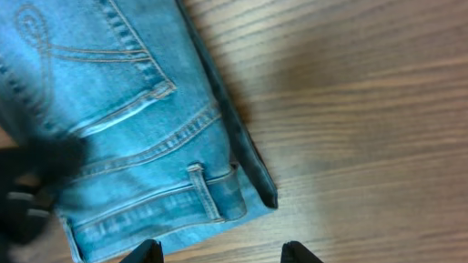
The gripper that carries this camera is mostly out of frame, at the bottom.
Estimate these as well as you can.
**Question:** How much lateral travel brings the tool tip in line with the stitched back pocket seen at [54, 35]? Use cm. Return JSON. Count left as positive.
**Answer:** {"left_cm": 13.0}

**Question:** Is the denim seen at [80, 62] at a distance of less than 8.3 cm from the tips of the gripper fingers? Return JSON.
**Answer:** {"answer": false}

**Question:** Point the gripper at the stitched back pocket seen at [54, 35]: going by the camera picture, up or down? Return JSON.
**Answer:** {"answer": "up"}

